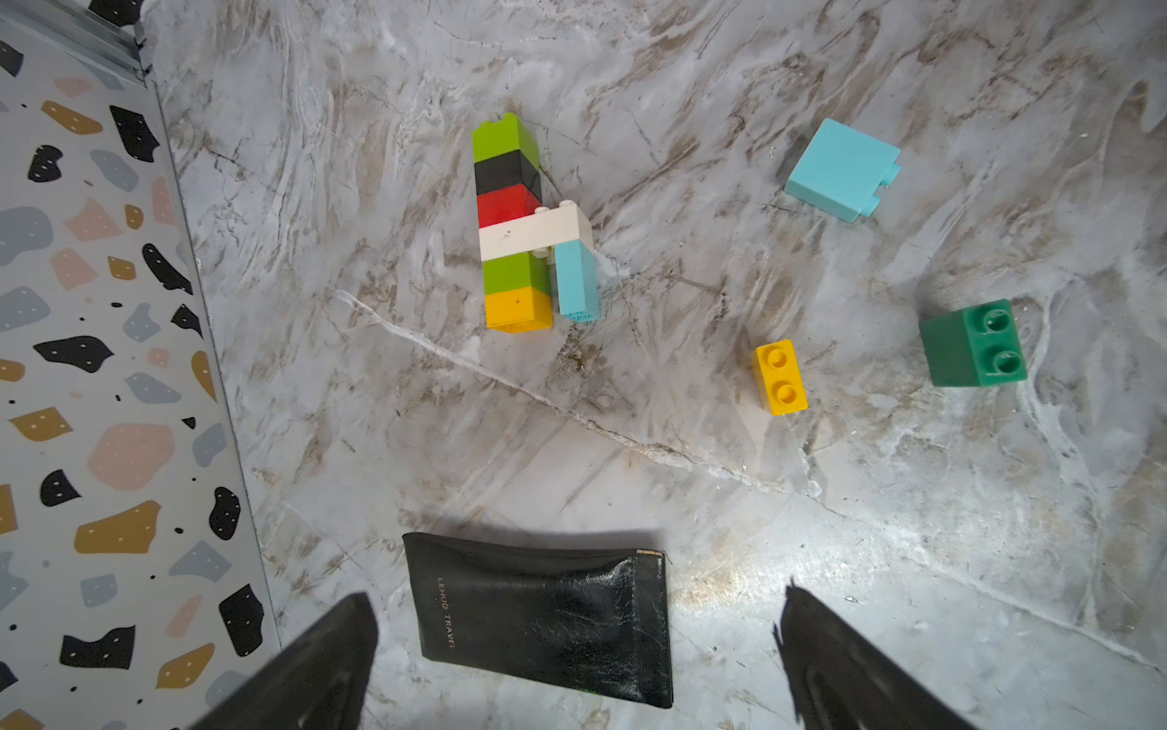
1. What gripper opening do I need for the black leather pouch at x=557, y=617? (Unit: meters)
0.079m
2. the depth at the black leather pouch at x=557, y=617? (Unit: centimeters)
25.0cm
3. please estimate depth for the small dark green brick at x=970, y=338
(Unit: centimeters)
17.4cm
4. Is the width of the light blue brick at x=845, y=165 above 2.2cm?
yes
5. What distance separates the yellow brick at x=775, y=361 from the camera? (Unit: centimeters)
19.6cm
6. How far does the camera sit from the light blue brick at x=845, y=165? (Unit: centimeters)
20.7cm
